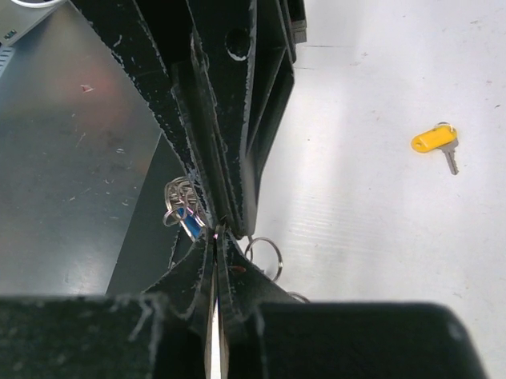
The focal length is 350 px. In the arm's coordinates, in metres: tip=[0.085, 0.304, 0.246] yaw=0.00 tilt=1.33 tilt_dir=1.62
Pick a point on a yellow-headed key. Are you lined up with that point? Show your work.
Yellow-headed key: at (439, 139)
Spot straight below the gripper: (262, 306)
Gap right in the image ≈ 0.206 m
Gap up in the image ≈ 0.172 m
Image right, in the arm's axes = (cos(yaw), sin(yaw)) = (cos(0.00), sin(0.00)) = (1.000, 0.000)
Image up, in the arm's axes = (-sin(yaw), cos(yaw)) = (0.000, 1.000)
Move = gap right × image right + gap up × image up = 0.206 × (1.000, 0.000) + 0.172 × (0.000, 1.000) = (0.206, 0.172) m
Goal = tip + move = (0.085, 0.304) + (0.206, 0.172) = (0.291, 0.476) m
Distance to move = √(0.206² + 0.172²) = 0.268 m
Lined up (within 0.02 m)? 0.268 ≥ 0.02, so no
